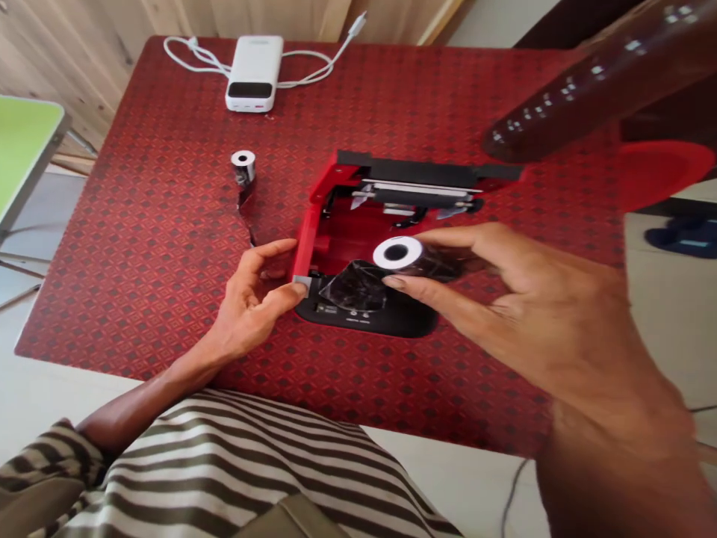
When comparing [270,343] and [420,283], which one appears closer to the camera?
[420,283]

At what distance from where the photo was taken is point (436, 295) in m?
0.203

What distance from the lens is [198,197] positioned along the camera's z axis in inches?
11.13

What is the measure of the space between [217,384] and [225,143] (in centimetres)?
45.0

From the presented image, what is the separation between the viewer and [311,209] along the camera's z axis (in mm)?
248

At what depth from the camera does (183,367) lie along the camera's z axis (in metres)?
0.183

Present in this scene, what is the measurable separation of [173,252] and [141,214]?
9.4 centimetres

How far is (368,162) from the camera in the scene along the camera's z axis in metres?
0.185

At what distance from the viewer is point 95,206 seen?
223 millimetres

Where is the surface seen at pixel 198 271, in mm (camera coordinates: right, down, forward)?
(-194, 5, 266)

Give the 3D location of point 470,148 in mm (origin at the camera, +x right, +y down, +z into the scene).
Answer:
(142, -225, 447)

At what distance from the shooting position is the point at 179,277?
0.831 ft

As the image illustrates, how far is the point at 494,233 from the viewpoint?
18.3cm

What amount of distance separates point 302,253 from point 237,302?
0.088 metres

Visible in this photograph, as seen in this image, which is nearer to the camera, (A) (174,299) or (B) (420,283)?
(B) (420,283)

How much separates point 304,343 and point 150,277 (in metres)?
0.230

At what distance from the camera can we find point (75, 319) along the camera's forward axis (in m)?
0.190

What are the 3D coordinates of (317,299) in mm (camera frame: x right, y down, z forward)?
(-32, 36, 218)

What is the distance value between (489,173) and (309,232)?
128 millimetres

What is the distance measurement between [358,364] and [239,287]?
8.00 inches
